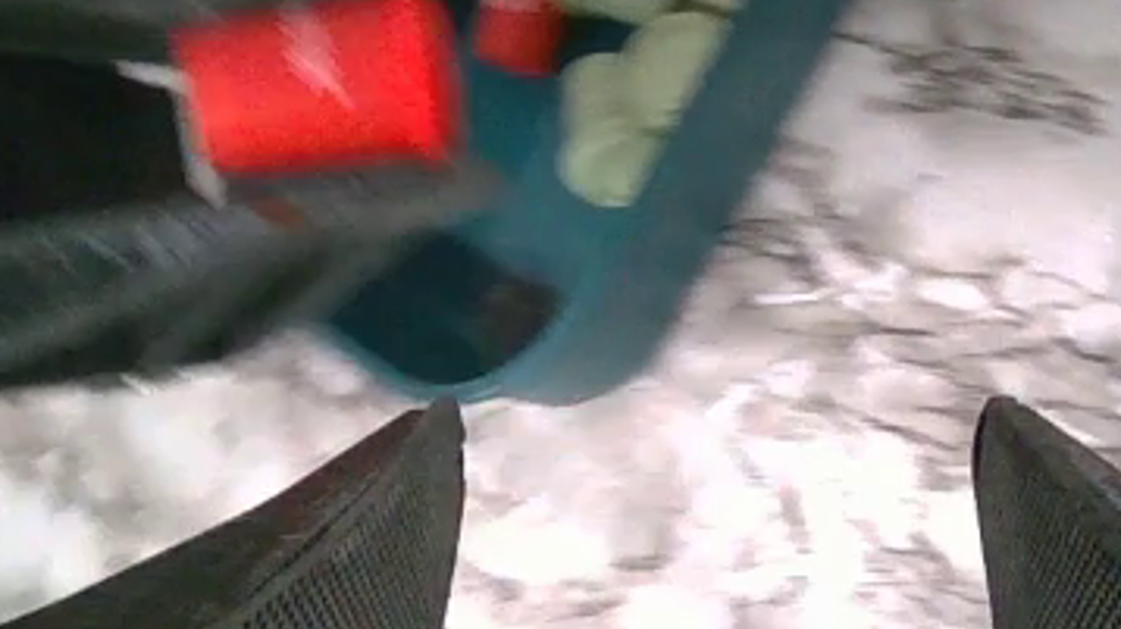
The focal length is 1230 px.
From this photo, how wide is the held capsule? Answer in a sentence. For the held capsule, the width is 28 mm.
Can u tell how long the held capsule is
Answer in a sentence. The span of the held capsule along its longest direction is 44 mm.
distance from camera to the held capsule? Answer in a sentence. The held capsule has a depth from the camera of 205 mm.
